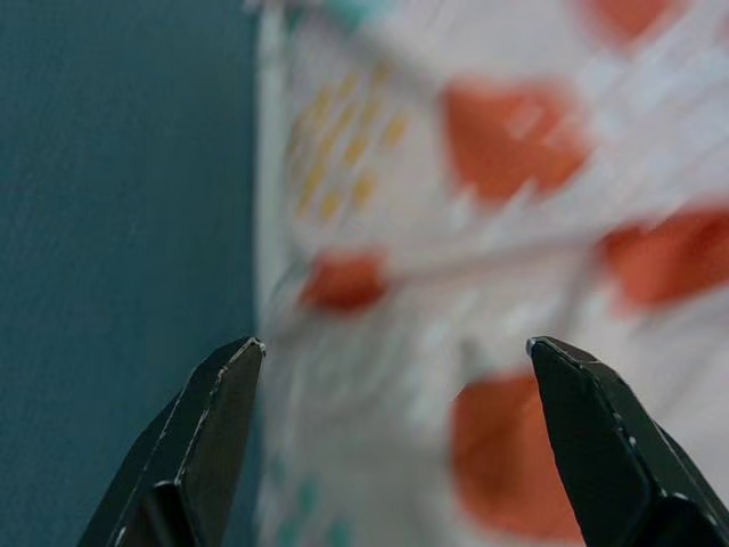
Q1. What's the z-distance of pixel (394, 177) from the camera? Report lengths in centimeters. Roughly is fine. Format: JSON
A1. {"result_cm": 23}

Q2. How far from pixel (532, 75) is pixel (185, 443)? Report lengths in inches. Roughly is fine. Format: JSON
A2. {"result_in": 8}

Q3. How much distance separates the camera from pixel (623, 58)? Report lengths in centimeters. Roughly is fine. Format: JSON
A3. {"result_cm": 19}

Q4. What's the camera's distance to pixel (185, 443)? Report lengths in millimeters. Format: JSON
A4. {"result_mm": 72}

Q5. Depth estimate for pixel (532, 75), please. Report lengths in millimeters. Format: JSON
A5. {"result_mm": 202}

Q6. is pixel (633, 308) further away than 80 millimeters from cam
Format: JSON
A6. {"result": true}

